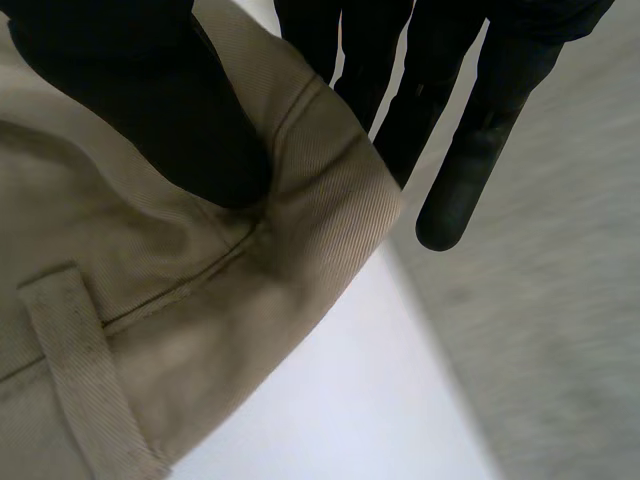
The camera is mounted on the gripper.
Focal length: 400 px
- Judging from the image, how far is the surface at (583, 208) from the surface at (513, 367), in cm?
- 24.0 cm.
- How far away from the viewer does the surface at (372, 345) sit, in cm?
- 47.7 cm.
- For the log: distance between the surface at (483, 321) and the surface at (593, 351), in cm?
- 13.8 cm.
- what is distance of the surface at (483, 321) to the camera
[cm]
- 58.4 cm.
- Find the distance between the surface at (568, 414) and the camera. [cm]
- 52.5 cm.
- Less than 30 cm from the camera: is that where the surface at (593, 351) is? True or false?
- False.
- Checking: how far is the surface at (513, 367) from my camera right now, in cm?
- 56.1 cm.
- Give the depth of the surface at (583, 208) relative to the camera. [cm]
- 51.3 cm.
